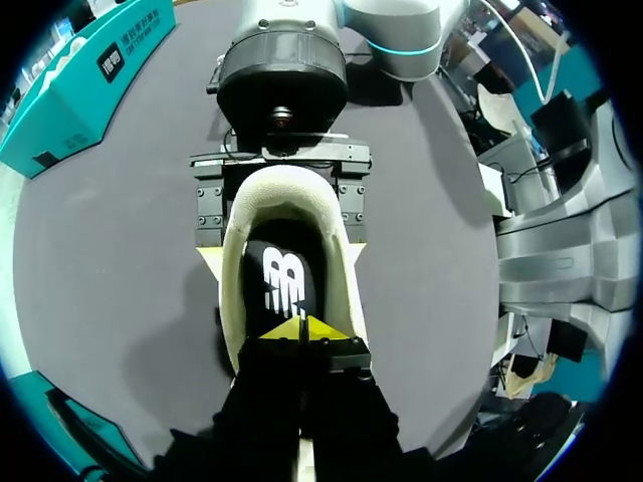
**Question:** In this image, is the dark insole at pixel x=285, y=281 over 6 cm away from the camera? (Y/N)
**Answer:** Y.

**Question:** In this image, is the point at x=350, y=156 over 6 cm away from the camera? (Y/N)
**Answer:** Y.

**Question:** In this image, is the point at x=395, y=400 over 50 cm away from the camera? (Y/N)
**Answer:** N.

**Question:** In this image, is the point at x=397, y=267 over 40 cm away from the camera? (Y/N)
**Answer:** N.

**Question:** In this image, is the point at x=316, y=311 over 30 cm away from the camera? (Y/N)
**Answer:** N.

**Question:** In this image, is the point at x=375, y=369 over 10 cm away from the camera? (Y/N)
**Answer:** Y.

